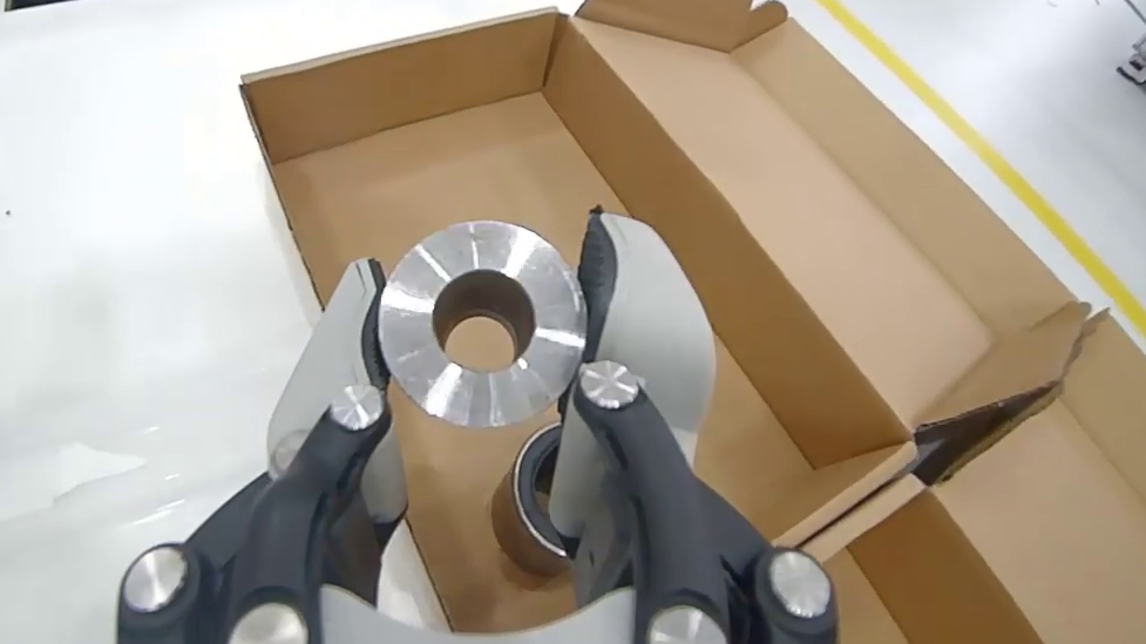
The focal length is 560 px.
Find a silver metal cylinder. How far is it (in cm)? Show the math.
Pixel: (493, 270)
Edges: (481, 222), (481, 427)
Span in pixels = 427 - 222 = 205 px
Physical span ≈ 4.0 cm
Distance = focal length * physical span / span in pixels = 560 * 4.0 / 205 = 10.9 cm
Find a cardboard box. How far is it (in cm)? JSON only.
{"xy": [889, 330], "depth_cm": 28.7}
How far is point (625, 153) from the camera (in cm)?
35.7
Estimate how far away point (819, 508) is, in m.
0.21
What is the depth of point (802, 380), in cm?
28.1
